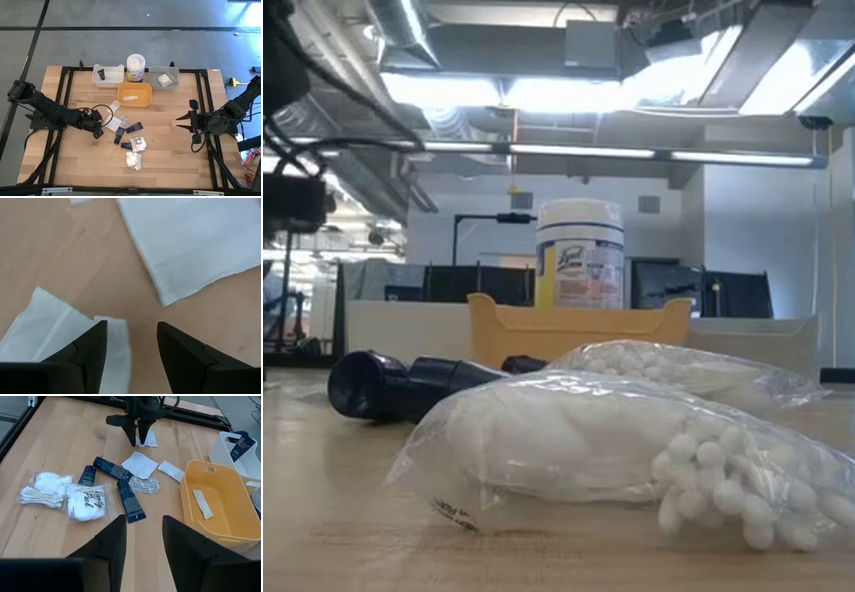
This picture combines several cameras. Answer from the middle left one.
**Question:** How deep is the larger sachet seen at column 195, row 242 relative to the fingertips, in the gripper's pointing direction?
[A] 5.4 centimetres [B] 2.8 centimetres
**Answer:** [B]

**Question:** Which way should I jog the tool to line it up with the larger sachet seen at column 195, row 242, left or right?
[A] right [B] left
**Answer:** [A]

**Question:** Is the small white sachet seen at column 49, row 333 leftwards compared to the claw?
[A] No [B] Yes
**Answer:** [B]

